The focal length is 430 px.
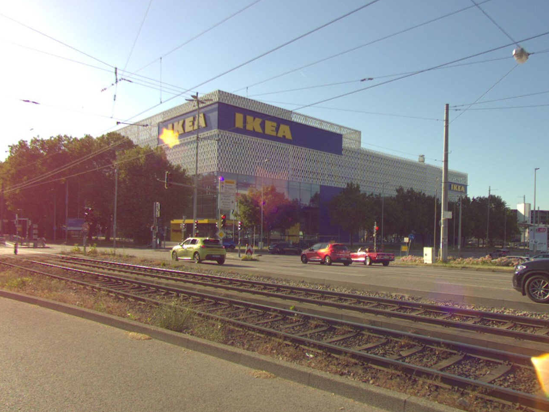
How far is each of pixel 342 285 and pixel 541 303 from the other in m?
5.77

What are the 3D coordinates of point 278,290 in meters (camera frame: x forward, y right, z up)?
(13.10, 0.14, -2.51)

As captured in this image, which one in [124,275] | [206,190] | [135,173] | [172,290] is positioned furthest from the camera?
[135,173]

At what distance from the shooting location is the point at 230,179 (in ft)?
116

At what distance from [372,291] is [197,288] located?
206 inches

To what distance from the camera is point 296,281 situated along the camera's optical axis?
15051 mm

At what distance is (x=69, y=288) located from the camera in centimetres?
1325

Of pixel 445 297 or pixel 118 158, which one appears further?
pixel 118 158

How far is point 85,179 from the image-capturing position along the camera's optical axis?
81874mm

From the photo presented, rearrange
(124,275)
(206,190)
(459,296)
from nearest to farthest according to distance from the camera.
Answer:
(459,296) → (124,275) → (206,190)

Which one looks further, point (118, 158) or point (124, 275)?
point (118, 158)

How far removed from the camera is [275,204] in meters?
77.5

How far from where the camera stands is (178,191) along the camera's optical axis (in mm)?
76499

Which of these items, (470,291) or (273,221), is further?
(273,221)

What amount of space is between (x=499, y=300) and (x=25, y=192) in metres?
89.0

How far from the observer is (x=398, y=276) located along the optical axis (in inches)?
657

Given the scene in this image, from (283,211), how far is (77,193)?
3685 centimetres

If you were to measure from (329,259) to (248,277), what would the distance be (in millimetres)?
11213

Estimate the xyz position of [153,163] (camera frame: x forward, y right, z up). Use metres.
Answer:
(72.76, -19.98, 6.81)

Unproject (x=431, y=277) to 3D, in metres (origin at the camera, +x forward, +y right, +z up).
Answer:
(16.36, 6.18, -2.74)

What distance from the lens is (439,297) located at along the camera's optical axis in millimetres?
10803

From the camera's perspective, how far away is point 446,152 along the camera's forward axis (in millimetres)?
31749

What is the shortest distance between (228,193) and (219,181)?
3.86ft
